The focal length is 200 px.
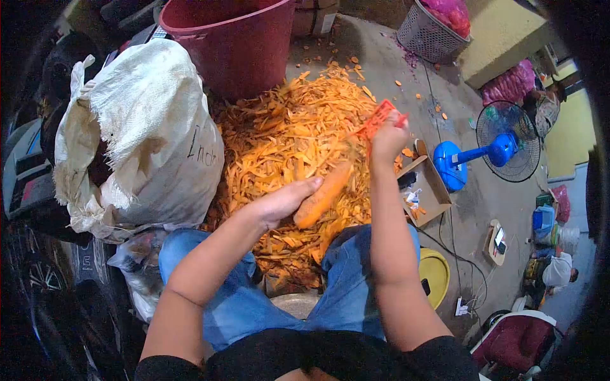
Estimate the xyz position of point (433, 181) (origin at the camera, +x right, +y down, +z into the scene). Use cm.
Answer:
(59.5, -5.8, 74.6)

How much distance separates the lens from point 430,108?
0.943 meters

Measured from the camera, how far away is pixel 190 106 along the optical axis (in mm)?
294

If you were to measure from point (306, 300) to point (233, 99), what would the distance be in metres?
0.814

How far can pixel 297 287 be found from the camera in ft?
2.607

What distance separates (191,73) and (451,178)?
119.0cm

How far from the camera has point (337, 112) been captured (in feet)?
2.129

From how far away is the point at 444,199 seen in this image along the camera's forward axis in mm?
743

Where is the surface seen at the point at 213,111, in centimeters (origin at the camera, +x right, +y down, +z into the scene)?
(-41.3, -38.1, 77.7)

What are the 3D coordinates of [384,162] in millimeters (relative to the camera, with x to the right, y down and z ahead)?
(133, -53, 299)

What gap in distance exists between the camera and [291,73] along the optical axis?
0.846 metres

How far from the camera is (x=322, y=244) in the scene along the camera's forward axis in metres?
0.682

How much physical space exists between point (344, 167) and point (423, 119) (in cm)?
99.4

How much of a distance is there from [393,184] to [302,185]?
6.03 inches

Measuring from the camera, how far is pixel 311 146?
1.912 feet

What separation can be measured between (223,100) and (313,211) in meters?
0.746

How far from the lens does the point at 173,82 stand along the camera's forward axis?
0.743ft

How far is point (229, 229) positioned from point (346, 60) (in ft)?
3.522
